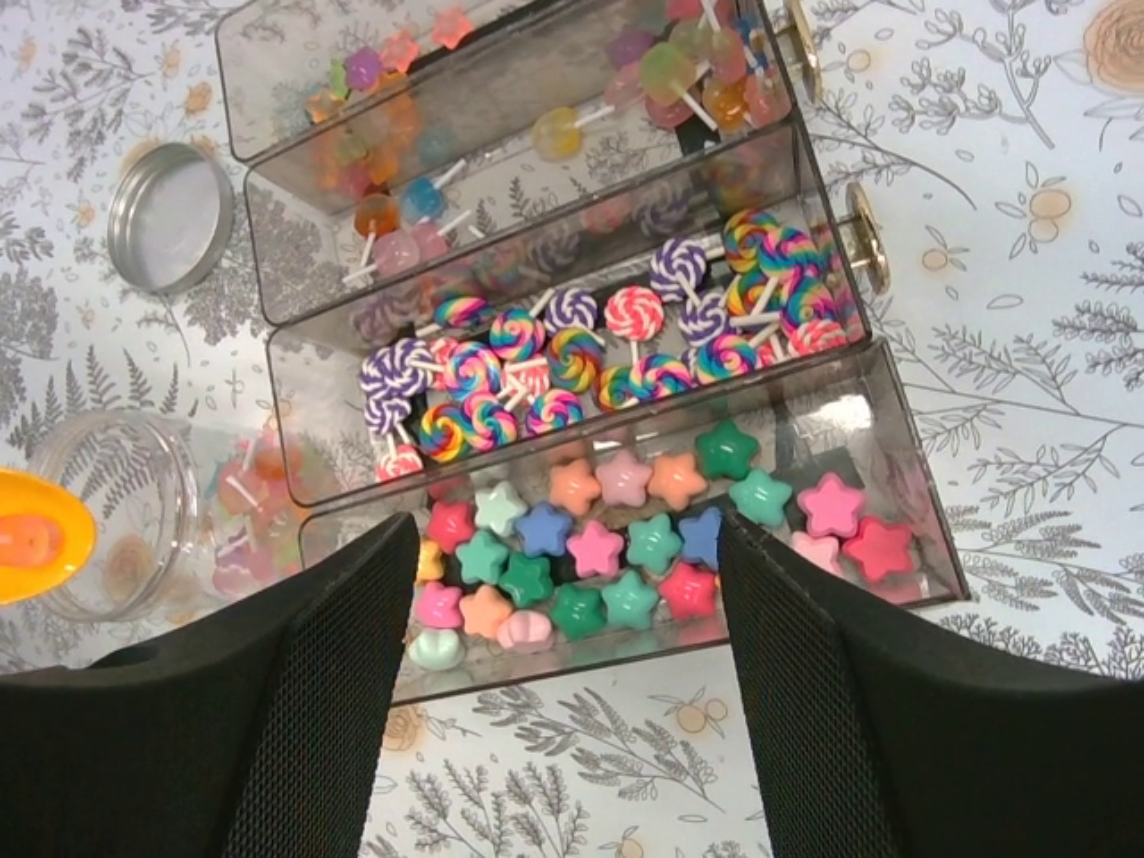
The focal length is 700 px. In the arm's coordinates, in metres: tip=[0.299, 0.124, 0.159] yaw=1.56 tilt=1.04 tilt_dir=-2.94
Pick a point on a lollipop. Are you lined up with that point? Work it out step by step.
Lollipop: pixel (549, 406)
Going straight down, the gripper lands at: (688, 529)
Error right in the image ≈ -0.060 m
Error up in the image ≈ 0.052 m
Image right, in the arm's axes = (cos(yaw), sin(yaw)) = (cos(1.56), sin(1.56)) = (0.011, 1.000)
Image up, in the arm's axes = (-sin(yaw), cos(yaw)) = (-1.000, 0.011)
Move = error right × image right + error up × image up = -0.060 × (0.011, 1.000) + 0.052 × (-1.000, 0.011) = (-0.053, -0.059) m
Goal = tip + move = (0.299, 0.124) + (-0.053, -0.059) = (0.246, 0.065) m
Length of the move = √((-0.053)² + (-0.059)²) = 0.079 m
Lined up (within 0.02 m)? 0.079 ≥ 0.02, so no
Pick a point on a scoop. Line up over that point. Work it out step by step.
Scoop: pixel (45, 522)
Going straight down, the gripper lands at: (688, 529)
Error right in the image ≈ -0.228 m
Error up in the image ≈ 0.002 m
Image right, in the arm's axes = (cos(yaw), sin(yaw)) = (cos(1.56), sin(1.56)) = (0.011, 1.000)
Image up, in the arm's axes = (-sin(yaw), cos(yaw)) = (-1.000, 0.011)
Move = error right × image right + error up × image up = -0.228 × (0.011, 1.000) + 0.002 × (-1.000, 0.011) = (-0.005, -0.228) m
Goal = tip + move = (0.299, 0.124) + (-0.005, -0.228) = (0.294, -0.104) m
Length of the move = √((-0.005)² + (-0.228)²) = 0.228 m
Lined up before moving (within 0.02 m)? 0.228 ≥ 0.02, so no
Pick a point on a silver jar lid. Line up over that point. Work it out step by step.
Silver jar lid: pixel (172, 206)
Going straight down, the gripper lands at: (688, 529)
Error right in the image ≈ -0.302 m
Error up in the image ≈ 0.188 m
Image right, in the arm's axes = (cos(yaw), sin(yaw)) = (cos(1.56), sin(1.56)) = (0.011, 1.000)
Image up, in the arm's axes = (-sin(yaw), cos(yaw)) = (-1.000, 0.011)
Move = error right × image right + error up × image up = -0.302 × (0.011, 1.000) + 0.188 × (-1.000, 0.011) = (-0.191, -0.300) m
Goal = tip + move = (0.299, 0.124) + (-0.191, -0.300) = (0.108, -0.176) m
Length of the move = √((-0.191)² + (-0.300)²) = 0.356 m
Lined up before moving (within 0.02 m)? 0.356 ≥ 0.02, so no
